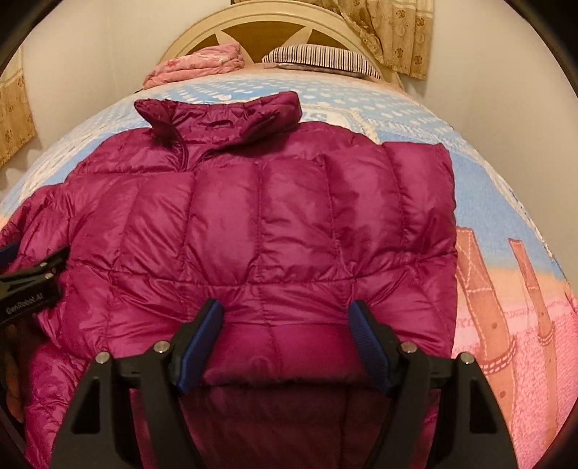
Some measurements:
For this image, determine the depth of the spot at pixel (325, 297). Measure in cm.
Answer: 11.1
Farther one, the spot at pixel (108, 183) or the spot at pixel (428, 164)?
Answer: spot at pixel (108, 183)
How much is the distance from the spot at pixel (266, 149) to the spot at pixel (132, 308)? Measure in cm.
Answer: 16.3
How far is the spot at pixel (262, 92) from where the picture was taken? Measure in cm.
Answer: 44.3
Using depth, how far is the spot at pixel (325, 297) from the spot at pixel (402, 184)? Measure in cm.
Answer: 8.6
How far off is the spot at pixel (428, 164) from the spot at pixel (262, 92)? Measure in cm.
Answer: 47.4
Need to know if the spot at pixel (266, 149) is further from the camera than the spot at pixel (402, 184). Return a boolean.
Answer: true
